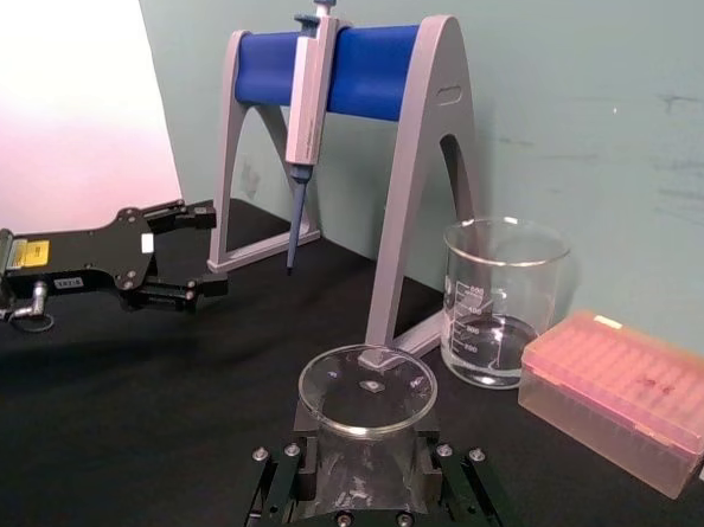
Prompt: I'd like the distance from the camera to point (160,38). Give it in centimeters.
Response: 88.5

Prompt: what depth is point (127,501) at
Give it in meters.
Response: 0.295

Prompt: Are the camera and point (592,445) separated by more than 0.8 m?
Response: No.

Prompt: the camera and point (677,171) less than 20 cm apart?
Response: No.

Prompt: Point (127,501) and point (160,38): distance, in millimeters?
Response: 862

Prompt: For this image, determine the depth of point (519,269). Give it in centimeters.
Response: 33.0

